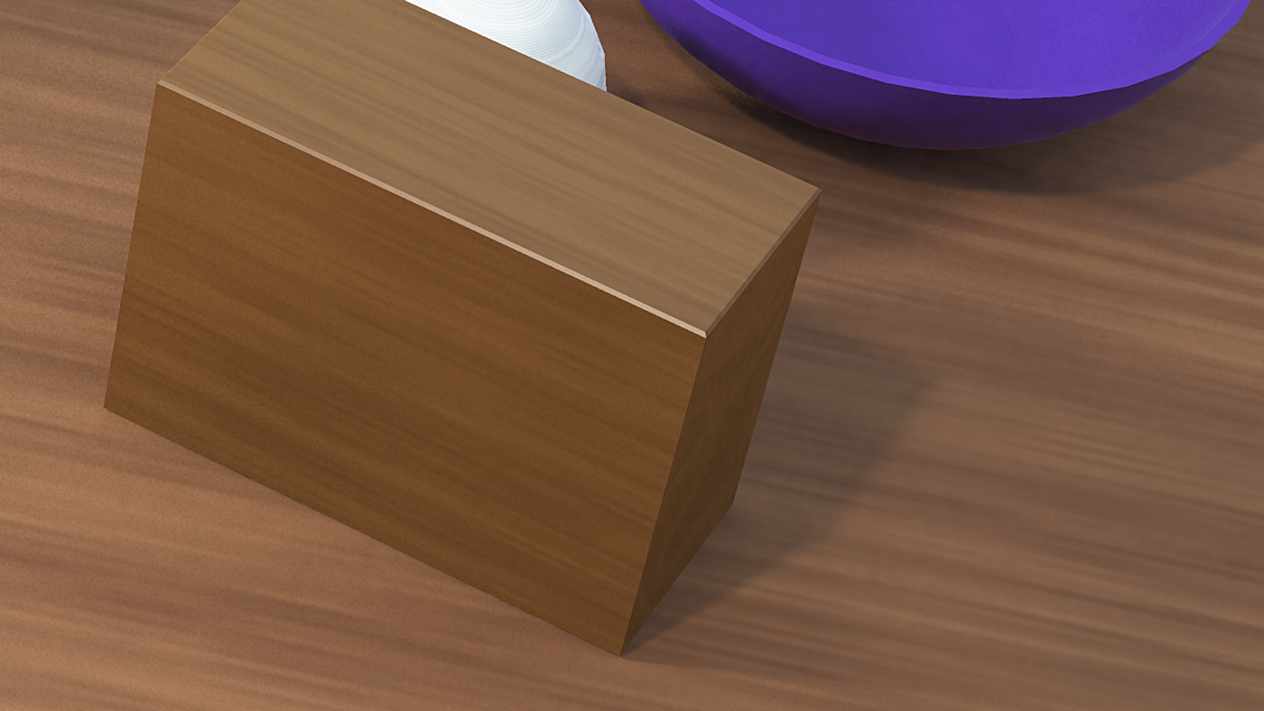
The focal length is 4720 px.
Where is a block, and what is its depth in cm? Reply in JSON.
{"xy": [455, 300], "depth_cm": 88.8}
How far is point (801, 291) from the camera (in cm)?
101.6
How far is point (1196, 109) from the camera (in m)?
1.09
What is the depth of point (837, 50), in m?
1.08
